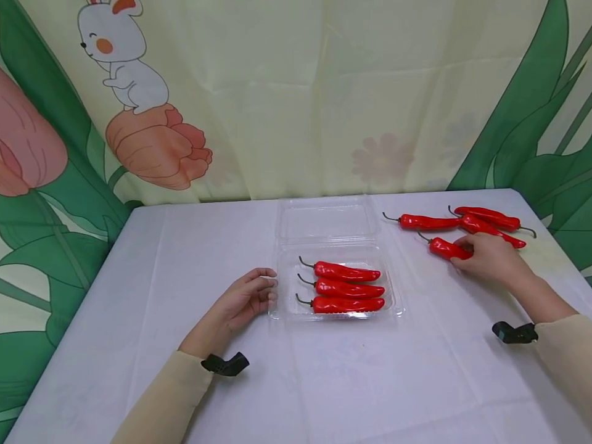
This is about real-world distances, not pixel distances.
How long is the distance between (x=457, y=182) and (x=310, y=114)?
17.31 inches

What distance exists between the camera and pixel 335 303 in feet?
1.69

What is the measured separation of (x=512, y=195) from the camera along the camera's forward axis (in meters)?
0.70

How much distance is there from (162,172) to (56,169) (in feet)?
0.63

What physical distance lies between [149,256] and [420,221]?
0.62m

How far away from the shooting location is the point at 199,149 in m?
0.69

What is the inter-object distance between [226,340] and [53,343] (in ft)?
1.14

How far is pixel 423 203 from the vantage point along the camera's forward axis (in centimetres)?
70.4

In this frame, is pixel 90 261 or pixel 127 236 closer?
pixel 90 261

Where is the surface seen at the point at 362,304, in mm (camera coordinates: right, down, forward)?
(119, 164, 514)

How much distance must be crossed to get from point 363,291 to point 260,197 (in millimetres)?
394

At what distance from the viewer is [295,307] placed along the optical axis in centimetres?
55.5

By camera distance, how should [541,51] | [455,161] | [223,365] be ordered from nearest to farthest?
[223,365]
[541,51]
[455,161]

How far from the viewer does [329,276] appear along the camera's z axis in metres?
0.56

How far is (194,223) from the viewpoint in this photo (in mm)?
723

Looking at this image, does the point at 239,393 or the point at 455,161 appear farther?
the point at 455,161

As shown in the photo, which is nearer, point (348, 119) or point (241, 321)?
point (241, 321)

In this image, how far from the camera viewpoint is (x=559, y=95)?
0.53 m

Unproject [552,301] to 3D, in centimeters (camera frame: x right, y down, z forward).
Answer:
(36.2, 12.3, 40.0)

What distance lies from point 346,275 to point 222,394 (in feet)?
0.99

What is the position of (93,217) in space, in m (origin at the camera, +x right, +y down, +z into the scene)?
(-0.471, -0.012, 0.676)

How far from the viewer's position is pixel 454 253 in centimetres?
57.9

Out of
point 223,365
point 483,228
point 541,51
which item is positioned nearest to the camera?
point 223,365
